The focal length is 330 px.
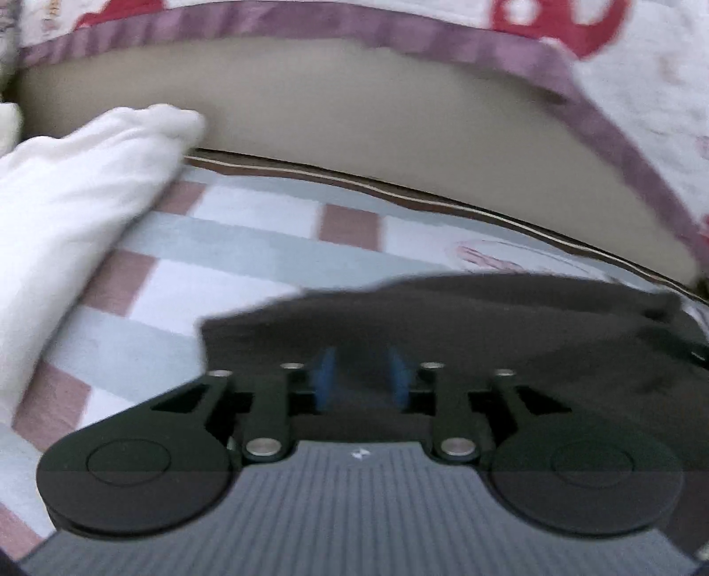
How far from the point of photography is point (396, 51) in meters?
0.293

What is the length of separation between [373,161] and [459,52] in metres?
0.175

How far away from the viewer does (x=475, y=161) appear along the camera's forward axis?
15.12 inches

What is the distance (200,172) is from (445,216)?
31.8cm

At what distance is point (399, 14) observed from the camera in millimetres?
257

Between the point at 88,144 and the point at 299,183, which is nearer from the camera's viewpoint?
the point at 88,144

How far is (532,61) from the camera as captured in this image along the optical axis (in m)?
0.256

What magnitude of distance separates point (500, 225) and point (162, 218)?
43.0 cm

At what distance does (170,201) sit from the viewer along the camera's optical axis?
0.328m

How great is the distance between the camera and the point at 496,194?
0.416 m

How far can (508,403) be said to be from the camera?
79 millimetres

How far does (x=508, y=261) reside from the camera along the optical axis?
381 millimetres

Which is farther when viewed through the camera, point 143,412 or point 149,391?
point 149,391

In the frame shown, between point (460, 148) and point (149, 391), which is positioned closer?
point (149, 391)

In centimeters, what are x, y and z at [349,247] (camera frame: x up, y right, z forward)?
(4.3, -0.7, 33.4)

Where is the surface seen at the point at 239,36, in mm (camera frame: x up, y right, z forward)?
(290, -135, 283)

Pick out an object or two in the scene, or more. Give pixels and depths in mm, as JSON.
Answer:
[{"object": "checked mat", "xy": [230, 283], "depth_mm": 275}]

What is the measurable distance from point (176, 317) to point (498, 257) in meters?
0.350
